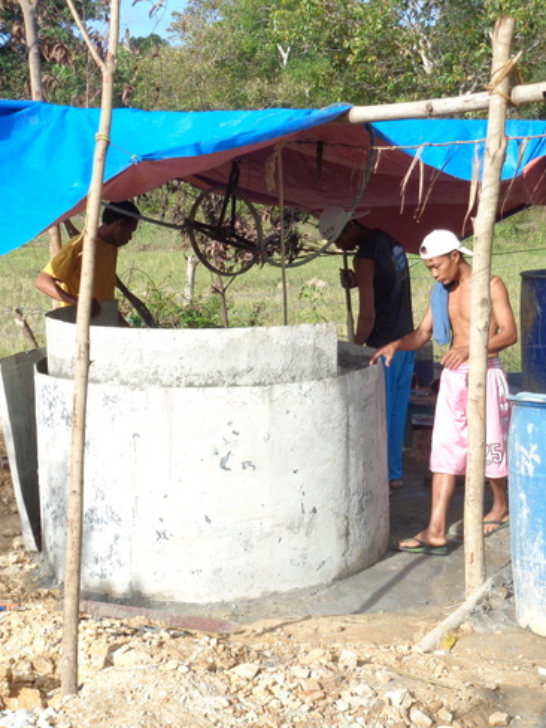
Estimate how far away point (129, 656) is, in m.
3.841
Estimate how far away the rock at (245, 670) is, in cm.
379.1
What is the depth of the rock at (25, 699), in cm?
365.0
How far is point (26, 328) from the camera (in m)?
7.707
